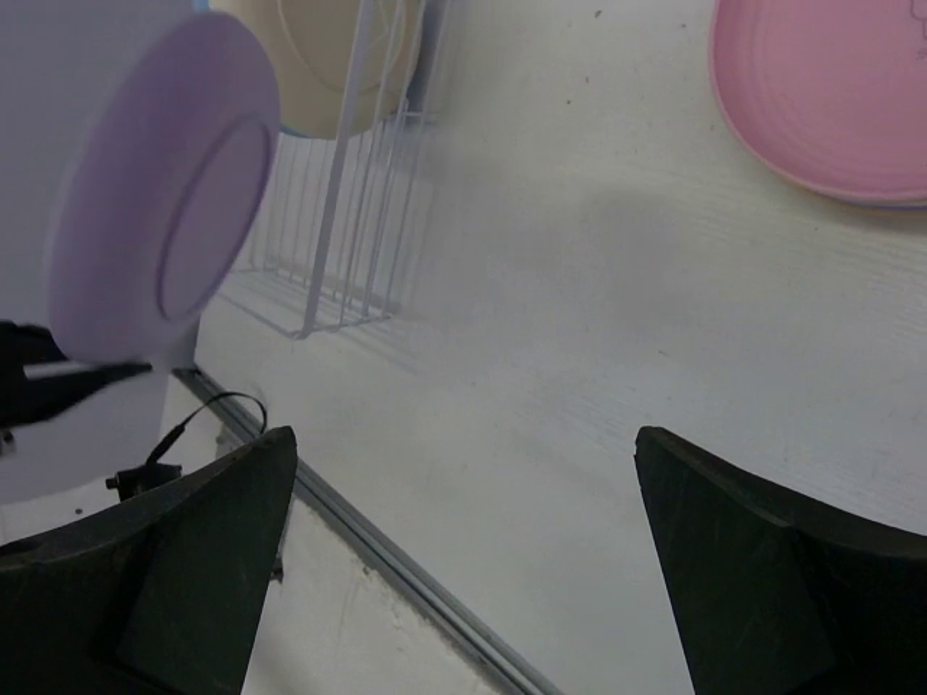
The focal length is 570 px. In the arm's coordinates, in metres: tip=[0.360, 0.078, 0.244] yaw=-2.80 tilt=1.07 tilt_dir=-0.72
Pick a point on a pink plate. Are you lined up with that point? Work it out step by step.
Pink plate: pixel (819, 78)
Where the gripper would land if lowered vertically: (753, 398)
Error right in the image ≈ 0.045 m
Error up in the image ≈ 0.171 m
Image right, in the arm's axes = (cos(yaw), sin(yaw)) = (cos(-2.80), sin(-2.80)) = (-0.942, -0.335)
Image up, in the arm's axes = (-sin(yaw), cos(yaw)) = (0.335, -0.942)
Move = error right · image right + error up · image up = 0.045 · (-0.942, -0.335) + 0.171 · (0.335, -0.942) = (0.015, -0.176) m
Target = tip + move = (0.360, 0.078) + (0.015, -0.176) = (0.375, -0.098) m
Length of the move = √(0.015² + (-0.176)²) = 0.177 m
Lined up (within 0.02 m)? 0.177 ≥ 0.02, so no
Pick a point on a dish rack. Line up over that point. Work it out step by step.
Dish rack: pixel (323, 261)
Where the gripper would land if lowered vertically: (753, 398)
Error right in the image ≈ -0.304 m
Error up in the image ≈ 0.110 m
Image right, in the arm's axes = (cos(yaw), sin(yaw)) = (cos(-2.80), sin(-2.80)) = (-0.942, -0.335)
Image up, in the arm's axes = (-sin(yaw), cos(yaw)) = (0.335, -0.942)
Move = error right · image right + error up · image up = -0.304 · (-0.942, -0.335) + 0.110 · (0.335, -0.942) = (0.323, -0.002) m
Target = tip + move = (0.360, 0.078) + (0.323, -0.002) = (0.683, 0.076) m
Length of the move = √(0.323² + (-0.002)²) = 0.323 m
Lined up already (within 0.02 m)? 0.323 ≥ 0.02, so no
